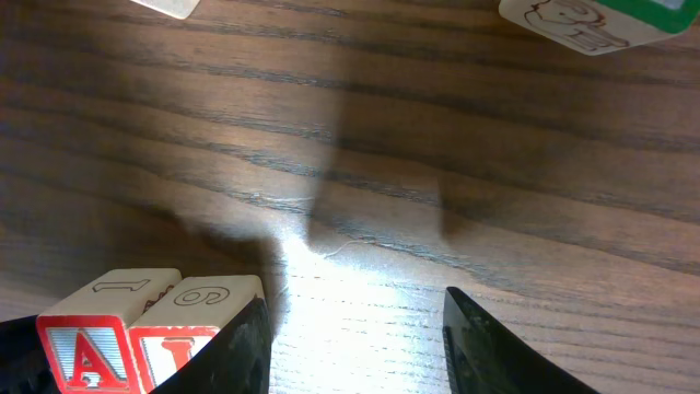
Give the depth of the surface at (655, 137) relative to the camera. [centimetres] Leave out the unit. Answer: 9.8
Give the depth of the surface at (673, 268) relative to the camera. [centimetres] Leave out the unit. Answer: 10.6
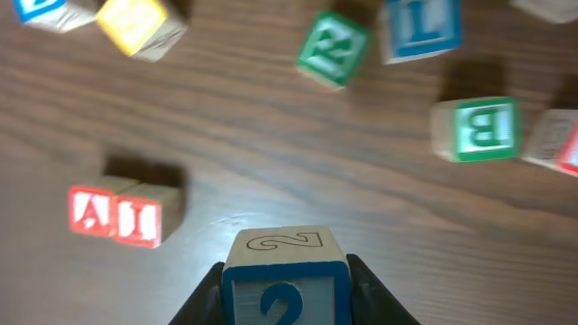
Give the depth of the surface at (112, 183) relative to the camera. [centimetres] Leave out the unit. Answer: 21.6
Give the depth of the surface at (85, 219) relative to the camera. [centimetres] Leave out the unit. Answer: 20.4
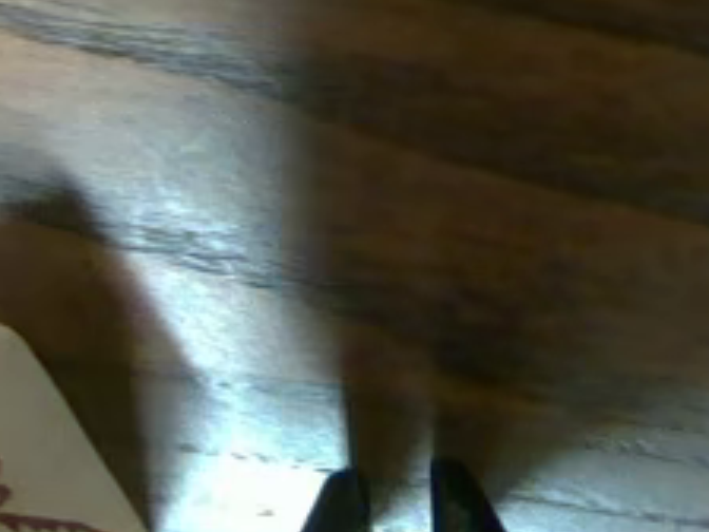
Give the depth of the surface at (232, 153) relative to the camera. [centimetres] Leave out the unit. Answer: 8.9
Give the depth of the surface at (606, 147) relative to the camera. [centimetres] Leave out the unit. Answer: 8.4
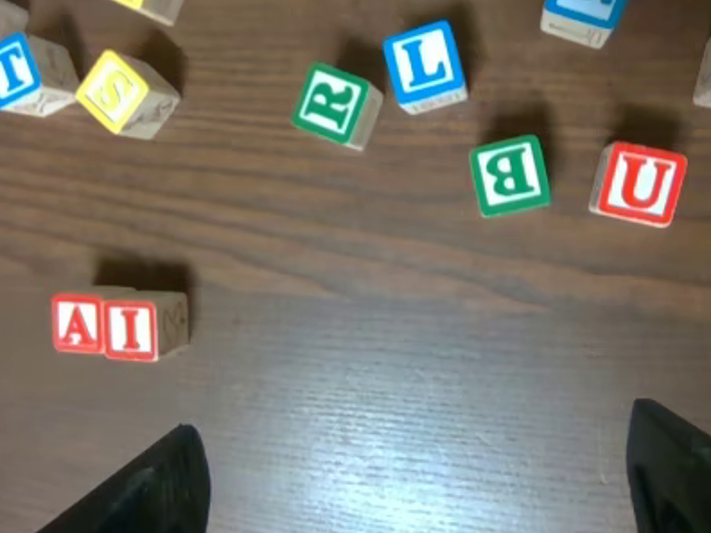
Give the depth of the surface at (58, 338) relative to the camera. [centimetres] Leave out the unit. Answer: 31.1
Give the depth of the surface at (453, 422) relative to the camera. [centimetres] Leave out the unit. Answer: 29.3
